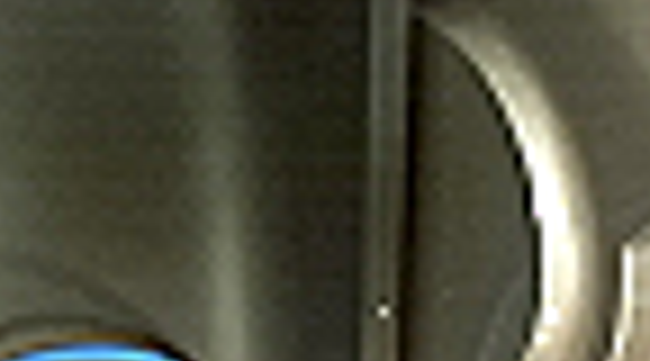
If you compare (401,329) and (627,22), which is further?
(401,329)

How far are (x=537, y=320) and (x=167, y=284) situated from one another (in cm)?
9.7

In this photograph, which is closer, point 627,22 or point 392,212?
point 627,22

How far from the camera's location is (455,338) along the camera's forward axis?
208 mm

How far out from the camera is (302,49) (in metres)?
0.199

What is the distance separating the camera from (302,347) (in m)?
0.228

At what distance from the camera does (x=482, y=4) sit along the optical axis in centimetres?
18.2

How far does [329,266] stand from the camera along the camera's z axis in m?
0.216

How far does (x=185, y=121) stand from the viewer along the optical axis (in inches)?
8.24

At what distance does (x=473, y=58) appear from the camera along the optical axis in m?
0.180

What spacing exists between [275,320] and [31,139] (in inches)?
3.29

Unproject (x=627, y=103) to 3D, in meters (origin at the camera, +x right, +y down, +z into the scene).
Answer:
(0.057, -0.015, 0.159)

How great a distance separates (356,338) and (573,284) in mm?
66

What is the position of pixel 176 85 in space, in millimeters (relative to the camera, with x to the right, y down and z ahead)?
(-39, -24, 206)

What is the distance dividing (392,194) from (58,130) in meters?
0.084

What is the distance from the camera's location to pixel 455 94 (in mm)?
187

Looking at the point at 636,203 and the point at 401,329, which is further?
the point at 401,329

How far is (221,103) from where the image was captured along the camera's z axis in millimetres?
211

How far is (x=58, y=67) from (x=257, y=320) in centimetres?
8.9

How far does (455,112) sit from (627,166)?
0.137ft

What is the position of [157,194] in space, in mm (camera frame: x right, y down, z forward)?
(-44, 4, 211)
